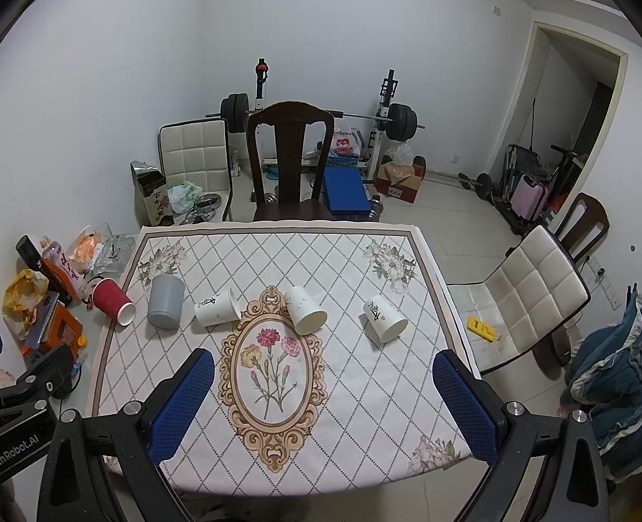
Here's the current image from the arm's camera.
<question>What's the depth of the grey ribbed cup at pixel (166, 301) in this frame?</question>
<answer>Depth: 48.9 centimetres.</answer>
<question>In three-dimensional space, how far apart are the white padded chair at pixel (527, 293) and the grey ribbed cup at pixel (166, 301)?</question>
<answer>Around 124.2 centimetres, point to point.</answer>
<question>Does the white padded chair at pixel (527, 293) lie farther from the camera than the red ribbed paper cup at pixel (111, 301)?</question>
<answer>yes</answer>
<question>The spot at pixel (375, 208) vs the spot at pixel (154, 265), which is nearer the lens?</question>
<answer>It looks like the spot at pixel (154, 265) is nearer.</answer>
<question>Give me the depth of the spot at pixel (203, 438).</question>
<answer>Approximately 37.9 centimetres.</answer>
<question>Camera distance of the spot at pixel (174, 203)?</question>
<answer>That's 115.8 centimetres.</answer>
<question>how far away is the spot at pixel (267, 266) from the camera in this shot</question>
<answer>Close to 67.1 centimetres.</answer>
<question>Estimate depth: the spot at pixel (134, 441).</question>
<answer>Its depth is about 4.8 centimetres.</answer>
